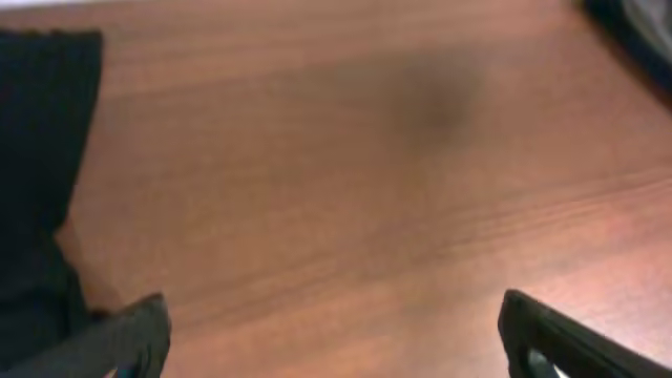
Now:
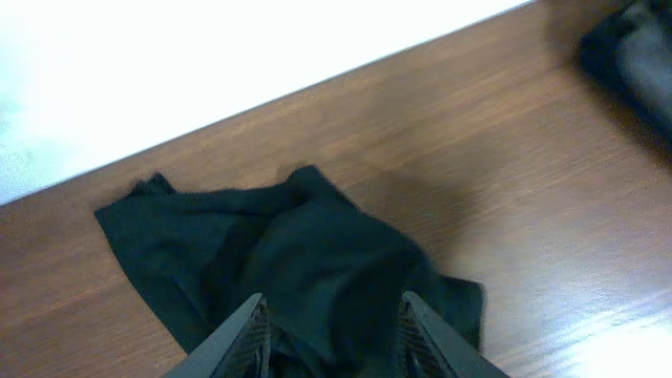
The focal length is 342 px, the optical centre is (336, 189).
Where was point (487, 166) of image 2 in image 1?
[513, 63]
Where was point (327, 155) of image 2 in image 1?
[382, 27]
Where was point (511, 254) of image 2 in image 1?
[529, 129]
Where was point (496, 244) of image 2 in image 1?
[517, 119]
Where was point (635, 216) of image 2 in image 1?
[626, 121]
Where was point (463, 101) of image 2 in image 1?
[497, 14]
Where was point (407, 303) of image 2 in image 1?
on the gripper
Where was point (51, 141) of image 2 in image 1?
out of view
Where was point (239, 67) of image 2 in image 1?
out of view
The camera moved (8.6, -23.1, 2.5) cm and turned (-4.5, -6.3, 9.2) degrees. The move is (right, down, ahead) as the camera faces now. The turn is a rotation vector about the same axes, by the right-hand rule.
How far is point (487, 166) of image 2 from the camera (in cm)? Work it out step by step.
Same point in image 1: (513, 63)
Lens distortion: small
Without the rotation = (513, 63) rotated by (4.5, 6.3, -9.2) degrees = (544, -11)
Parallax in y = -11 − 166 = -177 px
Pixels from centre = -11 − 189 = -200 px
Depth = (focal length × move down − pixels from centre × move ahead) / parallax = (342 × (-23.1) − (-200) × 2.5) / (-177) = (-7900.2 − (-500)) / (-177) = -7400.2 / (-177) = 41.8 cm
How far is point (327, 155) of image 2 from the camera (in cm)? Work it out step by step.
Same point in image 1: (382, 27)
Lens distortion: small
Without the rotation = (382, 27) rotated by (4.5, 6.3, -9.2) degrees = (393, -19)
Parallax in y = -19 − 155 = -174 px
Pixels from centre = -19 − 189 = -208 px
Depth = (focal length × move down − pixels from centre × move ahead) / parallax = (342 × (-23.1) − (-208) × 2.5) / (-174) = (-7900.2 − (-520)) / (-174) = -7380.2 / (-174) = 42.4 cm
